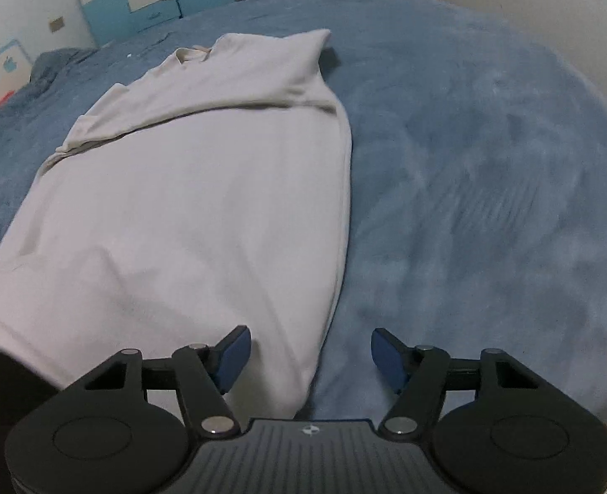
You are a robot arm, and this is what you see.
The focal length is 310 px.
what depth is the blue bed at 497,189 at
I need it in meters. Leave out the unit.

0.201

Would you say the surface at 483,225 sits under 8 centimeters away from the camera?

Nope.

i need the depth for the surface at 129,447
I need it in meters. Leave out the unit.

0.044

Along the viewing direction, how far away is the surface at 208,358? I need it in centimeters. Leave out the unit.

9.4

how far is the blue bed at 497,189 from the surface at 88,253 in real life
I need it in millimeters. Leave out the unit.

328

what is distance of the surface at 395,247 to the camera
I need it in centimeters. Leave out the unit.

19.1

